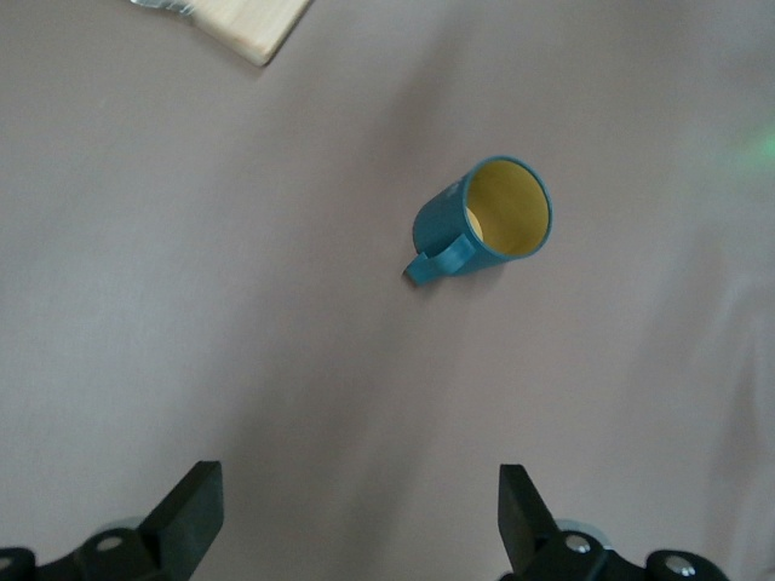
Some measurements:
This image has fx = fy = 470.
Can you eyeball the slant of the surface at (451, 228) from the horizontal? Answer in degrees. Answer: 88
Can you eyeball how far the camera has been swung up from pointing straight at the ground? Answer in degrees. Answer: 24
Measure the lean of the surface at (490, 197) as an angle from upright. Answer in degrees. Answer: 4
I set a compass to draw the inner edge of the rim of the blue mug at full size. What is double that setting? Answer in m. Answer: 0.07
